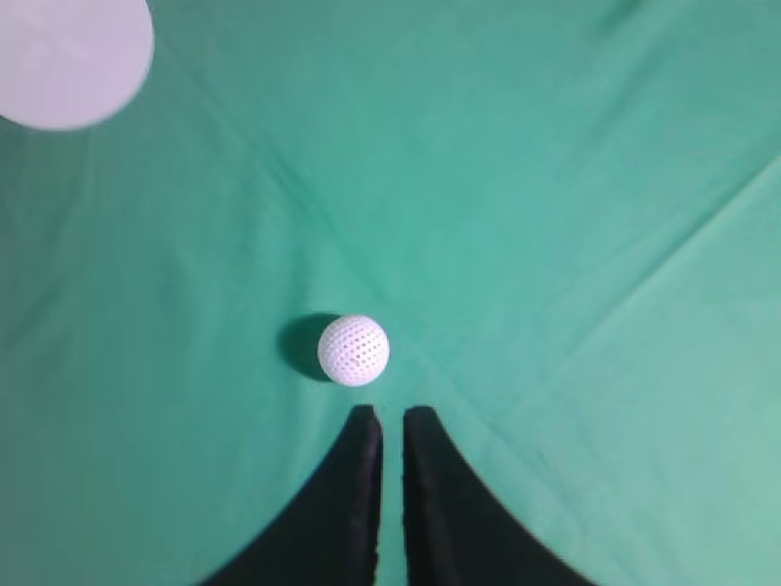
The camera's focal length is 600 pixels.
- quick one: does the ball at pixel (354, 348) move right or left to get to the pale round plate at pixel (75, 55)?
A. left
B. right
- A. left
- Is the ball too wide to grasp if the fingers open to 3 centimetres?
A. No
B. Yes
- B. Yes
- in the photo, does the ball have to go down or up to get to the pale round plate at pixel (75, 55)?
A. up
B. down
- A. up
